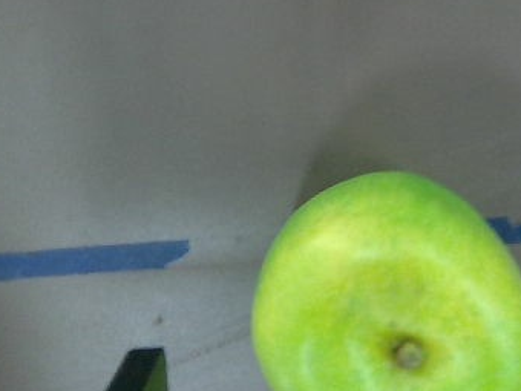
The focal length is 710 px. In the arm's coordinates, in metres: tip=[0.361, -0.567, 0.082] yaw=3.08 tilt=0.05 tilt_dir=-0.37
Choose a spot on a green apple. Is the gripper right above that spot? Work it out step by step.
Green apple: at (396, 318)
Going straight down, the gripper lands at: (376, 308)
Gap right in the picture ≈ 0.005 m
Gap up in the picture ≈ -0.003 m
Picture right, in the arm's axes = (cos(yaw), sin(yaw)) = (cos(3.08), sin(3.08)) = (-0.998, 0.062)
Picture up, in the arm's axes = (-sin(yaw), cos(yaw)) = (-0.062, -0.998)
Move = gap right × picture right + gap up × picture up = 0.005 × (-0.998, 0.062) + (-0.003) × (-0.062, -0.998) = (-0.005, 0.003) m
Target = tip + move = (0.361, -0.567) + (-0.005, 0.003) = (0.356, -0.564) m
Length of the move = √((-0.005)² + 0.003²) = 0.006 m
Lined up (within 0.02 m)? 0.006 < 0.02, so yes
